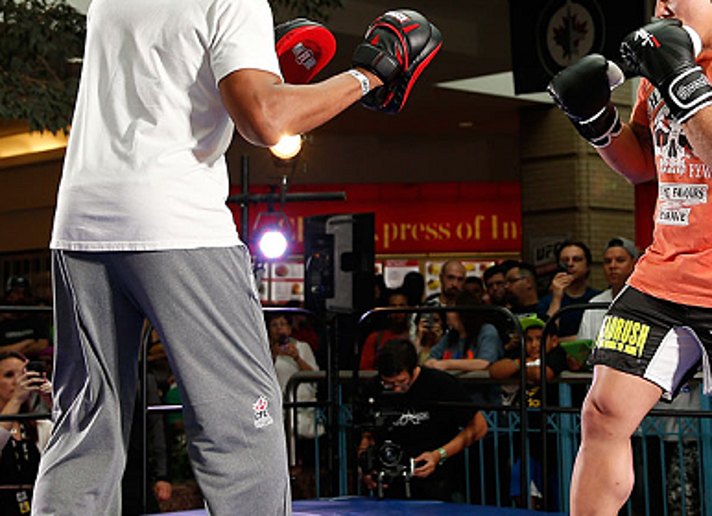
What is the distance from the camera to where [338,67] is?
44.1 feet

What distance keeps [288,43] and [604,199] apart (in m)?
11.9

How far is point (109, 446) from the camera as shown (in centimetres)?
273

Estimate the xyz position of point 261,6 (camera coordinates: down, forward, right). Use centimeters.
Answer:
(-53, 270, -20)

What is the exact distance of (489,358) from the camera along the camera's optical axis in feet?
24.7

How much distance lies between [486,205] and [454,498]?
10.6 metres

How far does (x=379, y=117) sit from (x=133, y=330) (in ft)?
45.5

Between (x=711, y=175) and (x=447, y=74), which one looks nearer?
(x=711, y=175)

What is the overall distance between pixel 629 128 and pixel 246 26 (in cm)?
117

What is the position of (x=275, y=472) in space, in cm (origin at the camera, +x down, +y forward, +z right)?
(45, 271, -17)

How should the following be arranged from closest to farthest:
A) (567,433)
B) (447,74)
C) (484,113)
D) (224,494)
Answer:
(224,494)
(567,433)
(447,74)
(484,113)

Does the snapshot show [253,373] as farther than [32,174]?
No

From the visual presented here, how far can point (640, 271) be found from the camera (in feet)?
10.1

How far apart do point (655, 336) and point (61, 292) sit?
4.44ft

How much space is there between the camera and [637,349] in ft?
9.77

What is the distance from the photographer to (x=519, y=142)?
16.1 meters

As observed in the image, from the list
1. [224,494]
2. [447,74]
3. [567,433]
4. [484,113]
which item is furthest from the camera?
[484,113]

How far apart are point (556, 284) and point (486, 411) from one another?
1.38m

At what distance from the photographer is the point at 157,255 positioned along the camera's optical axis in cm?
264

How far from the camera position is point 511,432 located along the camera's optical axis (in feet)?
20.9

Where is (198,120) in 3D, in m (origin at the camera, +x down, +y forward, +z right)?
(-0.29, 2.72, -0.33)

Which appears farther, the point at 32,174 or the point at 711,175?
the point at 32,174

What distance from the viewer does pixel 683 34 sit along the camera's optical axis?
281cm
